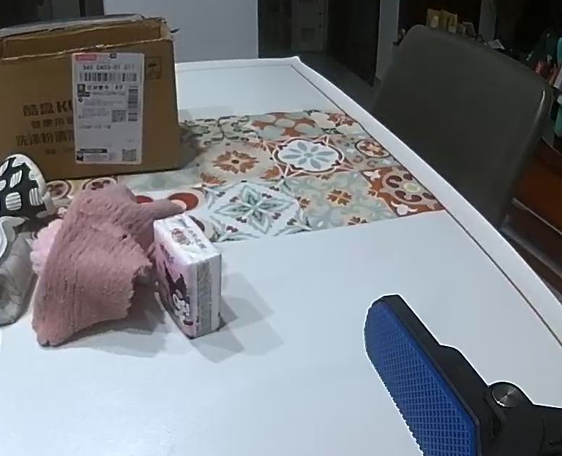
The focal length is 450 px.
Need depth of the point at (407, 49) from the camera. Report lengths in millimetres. 689 millimetres.
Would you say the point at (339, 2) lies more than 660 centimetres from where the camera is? No.
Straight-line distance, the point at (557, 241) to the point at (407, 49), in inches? 43.3 inches.
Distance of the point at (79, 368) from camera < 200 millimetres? No.
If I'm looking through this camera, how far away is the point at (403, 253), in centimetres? 39.5 centimetres.
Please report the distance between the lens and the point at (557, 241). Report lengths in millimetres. 1384 millimetres.
